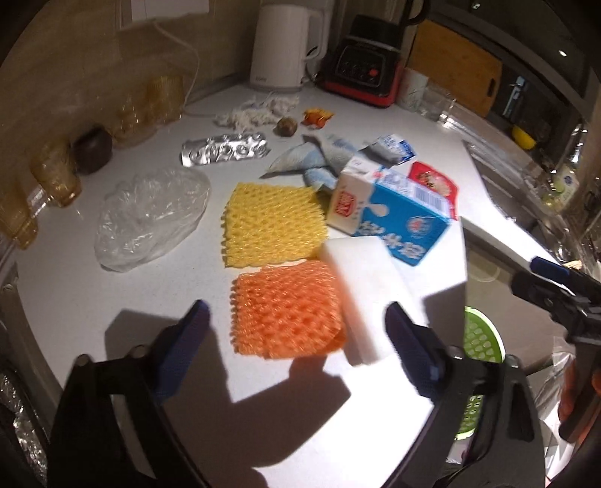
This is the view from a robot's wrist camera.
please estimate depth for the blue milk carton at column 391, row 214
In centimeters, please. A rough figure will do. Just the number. 19
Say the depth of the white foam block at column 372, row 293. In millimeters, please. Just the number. 161
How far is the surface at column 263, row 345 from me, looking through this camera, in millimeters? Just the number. 142
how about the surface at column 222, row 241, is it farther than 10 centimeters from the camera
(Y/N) Y
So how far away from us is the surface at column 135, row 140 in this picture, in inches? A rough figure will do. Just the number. 12
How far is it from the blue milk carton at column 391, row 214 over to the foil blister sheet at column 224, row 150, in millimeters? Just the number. 223
